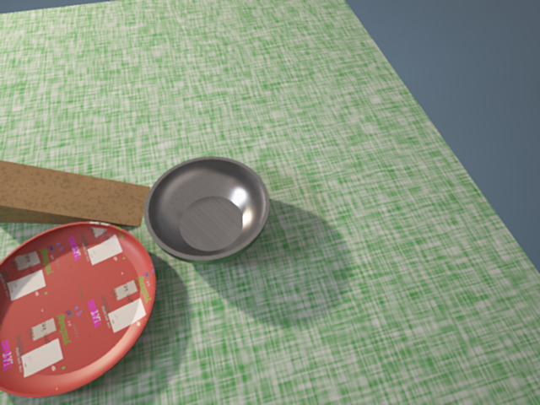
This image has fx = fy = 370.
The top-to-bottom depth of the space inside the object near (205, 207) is 3.4 centimetres.
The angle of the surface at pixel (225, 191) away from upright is 53°.
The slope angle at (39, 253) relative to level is 22°.
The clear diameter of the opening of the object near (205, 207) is 10.6 centimetres.
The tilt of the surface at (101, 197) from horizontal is 15°.
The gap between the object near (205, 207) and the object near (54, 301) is 1.2 centimetres.
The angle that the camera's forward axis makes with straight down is 34°.
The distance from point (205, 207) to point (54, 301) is 15.6 centimetres.
